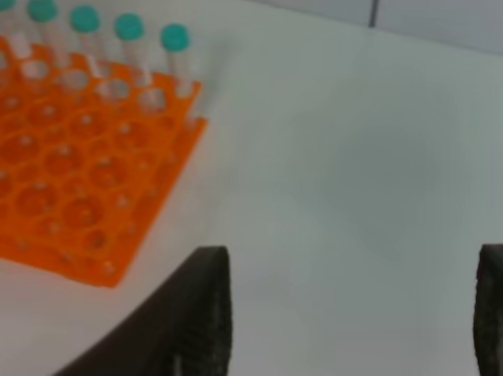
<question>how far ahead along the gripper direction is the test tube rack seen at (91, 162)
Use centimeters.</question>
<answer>About 30.9 cm along the axis.</answer>
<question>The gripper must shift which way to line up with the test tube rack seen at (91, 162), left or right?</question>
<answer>Hmm, left.</answer>
